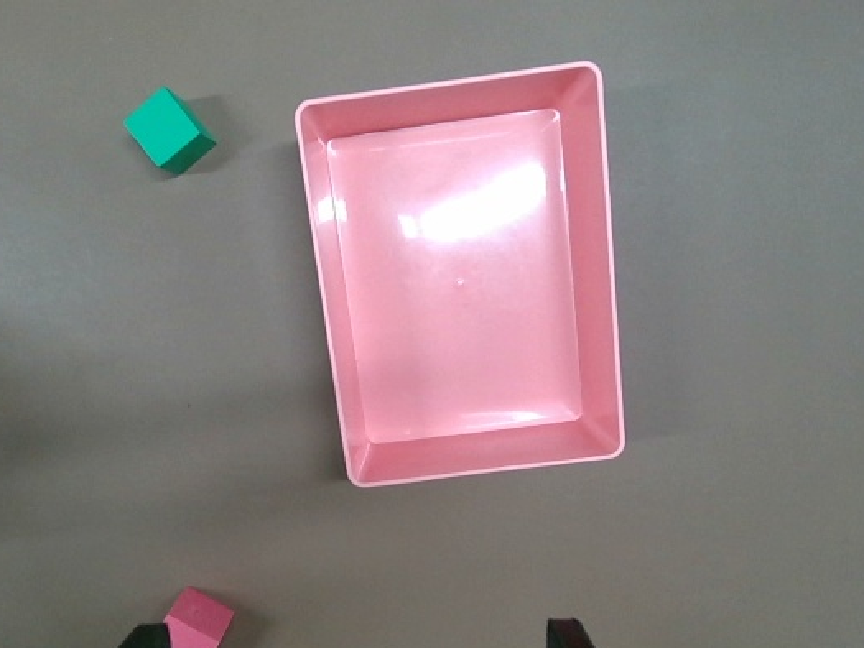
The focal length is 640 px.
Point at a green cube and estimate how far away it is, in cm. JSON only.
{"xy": [165, 127], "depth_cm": 55.0}
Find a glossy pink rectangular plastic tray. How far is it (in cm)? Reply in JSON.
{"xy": [458, 196], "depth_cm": 60.1}
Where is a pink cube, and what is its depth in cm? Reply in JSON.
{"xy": [198, 620], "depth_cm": 65.3}
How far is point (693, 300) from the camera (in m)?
0.617
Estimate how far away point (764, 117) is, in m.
0.581
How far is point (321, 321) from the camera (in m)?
0.630
